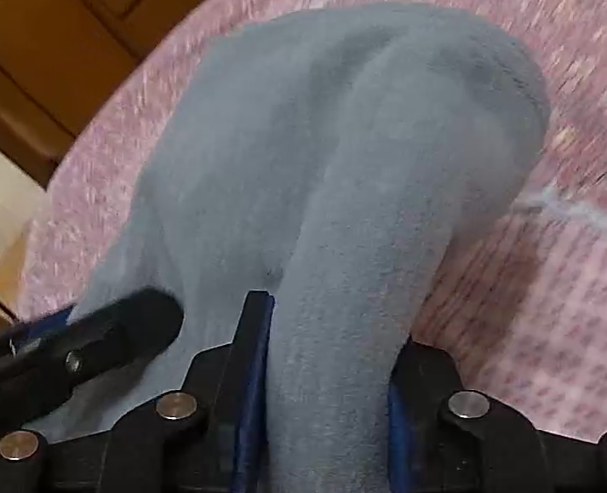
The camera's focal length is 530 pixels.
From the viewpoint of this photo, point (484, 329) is 145 millimeters away.
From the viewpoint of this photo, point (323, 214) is 99 millimeters away.
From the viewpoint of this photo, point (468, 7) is 231 millimeters away.
